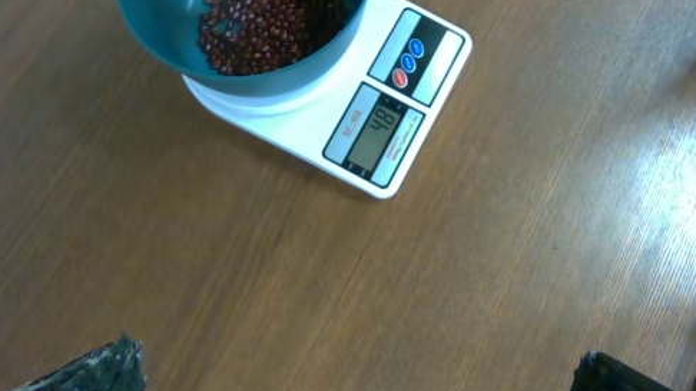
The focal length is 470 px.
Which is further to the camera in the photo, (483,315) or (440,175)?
(440,175)

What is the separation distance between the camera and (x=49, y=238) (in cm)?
37.6

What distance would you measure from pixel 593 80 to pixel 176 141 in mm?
343

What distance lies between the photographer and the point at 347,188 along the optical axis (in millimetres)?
366

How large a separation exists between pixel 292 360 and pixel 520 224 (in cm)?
19.8

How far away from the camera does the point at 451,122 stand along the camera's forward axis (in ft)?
1.220

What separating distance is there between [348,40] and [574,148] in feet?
0.642

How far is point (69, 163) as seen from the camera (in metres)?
0.391

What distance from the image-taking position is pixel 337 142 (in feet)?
1.157

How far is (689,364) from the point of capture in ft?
1.032

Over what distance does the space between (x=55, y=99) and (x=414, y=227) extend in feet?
1.063

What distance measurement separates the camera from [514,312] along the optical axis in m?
0.332

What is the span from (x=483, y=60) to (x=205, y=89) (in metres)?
0.223

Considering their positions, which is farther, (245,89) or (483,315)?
(483,315)

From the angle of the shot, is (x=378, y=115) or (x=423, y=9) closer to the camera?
(x=378, y=115)

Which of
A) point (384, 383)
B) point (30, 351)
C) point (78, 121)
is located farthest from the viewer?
point (78, 121)

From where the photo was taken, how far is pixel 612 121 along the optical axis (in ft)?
1.188

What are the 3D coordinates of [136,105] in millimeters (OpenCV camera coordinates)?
(-177, -76, 399)

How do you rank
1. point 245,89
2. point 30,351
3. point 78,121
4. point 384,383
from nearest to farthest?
point 245,89
point 384,383
point 30,351
point 78,121

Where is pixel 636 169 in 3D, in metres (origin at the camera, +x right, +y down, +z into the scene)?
(0.224, -0.020, 0.351)

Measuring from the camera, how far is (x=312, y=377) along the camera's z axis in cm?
33.3

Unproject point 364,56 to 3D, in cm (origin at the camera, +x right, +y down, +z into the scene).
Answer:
(1.3, -10.8, 36.6)

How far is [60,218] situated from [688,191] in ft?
1.616
